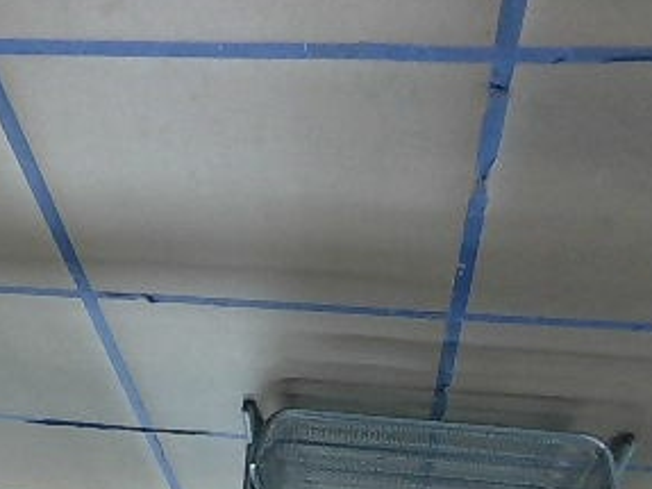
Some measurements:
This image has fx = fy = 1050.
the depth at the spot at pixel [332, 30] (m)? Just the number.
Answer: 0.462
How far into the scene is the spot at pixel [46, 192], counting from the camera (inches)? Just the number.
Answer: 23.1
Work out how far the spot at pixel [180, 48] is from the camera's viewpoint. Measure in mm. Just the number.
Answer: 478
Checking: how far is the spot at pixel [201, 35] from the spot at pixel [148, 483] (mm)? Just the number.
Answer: 655
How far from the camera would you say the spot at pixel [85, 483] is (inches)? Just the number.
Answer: 41.1
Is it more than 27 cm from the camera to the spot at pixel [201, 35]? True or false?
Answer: true
